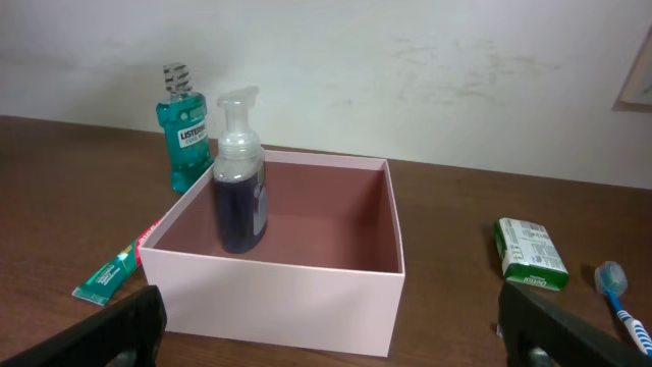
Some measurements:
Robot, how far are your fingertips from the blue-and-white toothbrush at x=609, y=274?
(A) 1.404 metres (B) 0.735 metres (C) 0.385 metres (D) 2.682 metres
C

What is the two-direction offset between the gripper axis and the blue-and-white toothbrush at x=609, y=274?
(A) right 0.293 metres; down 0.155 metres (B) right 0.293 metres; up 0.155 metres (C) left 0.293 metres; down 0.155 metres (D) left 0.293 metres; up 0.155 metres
A

